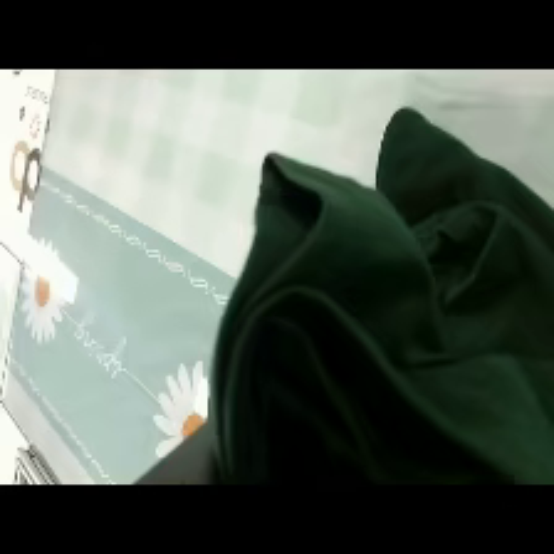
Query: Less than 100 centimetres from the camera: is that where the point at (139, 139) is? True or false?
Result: True
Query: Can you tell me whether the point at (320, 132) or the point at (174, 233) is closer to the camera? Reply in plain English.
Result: The closer one is the point at (320, 132).
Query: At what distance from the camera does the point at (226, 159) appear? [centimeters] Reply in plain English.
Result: Roughly 42.0 centimetres.
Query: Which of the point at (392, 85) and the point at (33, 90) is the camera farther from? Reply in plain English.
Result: The point at (33, 90) is further.
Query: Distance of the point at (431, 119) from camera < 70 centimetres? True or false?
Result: True
